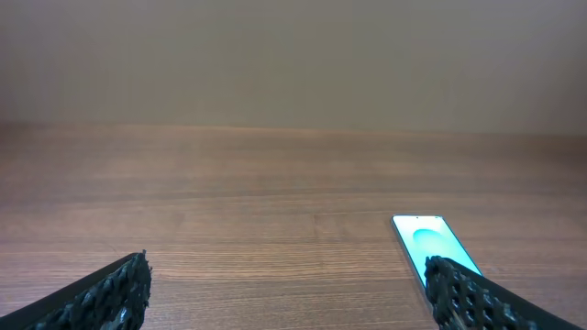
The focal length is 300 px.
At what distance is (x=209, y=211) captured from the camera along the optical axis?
0.386 m

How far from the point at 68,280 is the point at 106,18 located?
44.3cm

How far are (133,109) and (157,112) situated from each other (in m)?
0.046

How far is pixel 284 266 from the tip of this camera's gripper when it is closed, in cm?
23.2

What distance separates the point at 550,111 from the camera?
2.177ft

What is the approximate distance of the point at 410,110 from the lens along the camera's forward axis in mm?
638

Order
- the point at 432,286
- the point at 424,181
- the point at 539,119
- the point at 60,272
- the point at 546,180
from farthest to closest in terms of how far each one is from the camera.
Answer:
the point at 539,119 > the point at 546,180 > the point at 424,181 > the point at 60,272 > the point at 432,286

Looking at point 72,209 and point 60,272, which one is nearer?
point 60,272

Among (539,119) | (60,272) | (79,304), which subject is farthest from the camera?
(539,119)

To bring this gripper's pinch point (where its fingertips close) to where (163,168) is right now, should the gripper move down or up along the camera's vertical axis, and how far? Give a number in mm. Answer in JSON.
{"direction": "up", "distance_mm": 30}

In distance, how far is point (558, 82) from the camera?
62.9 cm

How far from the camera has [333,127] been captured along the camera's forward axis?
64.7 centimetres

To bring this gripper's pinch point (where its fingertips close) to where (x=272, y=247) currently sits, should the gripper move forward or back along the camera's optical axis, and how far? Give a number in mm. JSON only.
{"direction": "forward", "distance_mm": 241}

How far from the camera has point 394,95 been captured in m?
0.618

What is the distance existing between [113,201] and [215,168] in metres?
0.148

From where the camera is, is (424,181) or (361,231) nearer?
(361,231)

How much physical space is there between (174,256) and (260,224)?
10.5 centimetres

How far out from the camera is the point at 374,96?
24.27 inches

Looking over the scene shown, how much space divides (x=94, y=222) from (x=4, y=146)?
0.308m

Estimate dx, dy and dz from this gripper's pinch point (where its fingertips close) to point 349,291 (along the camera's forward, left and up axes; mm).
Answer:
(198, -56, -90)

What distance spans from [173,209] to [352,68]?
1.369ft

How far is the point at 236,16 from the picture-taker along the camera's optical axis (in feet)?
1.711

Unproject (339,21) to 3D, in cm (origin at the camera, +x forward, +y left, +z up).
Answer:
(53.7, -8.3, 26.2)

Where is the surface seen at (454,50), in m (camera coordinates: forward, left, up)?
(0.578, -0.314, 0.225)

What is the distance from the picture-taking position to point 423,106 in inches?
25.06

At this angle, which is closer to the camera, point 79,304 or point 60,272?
point 79,304

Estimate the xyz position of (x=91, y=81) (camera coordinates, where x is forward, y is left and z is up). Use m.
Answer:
(0.562, 0.387, 0.162)
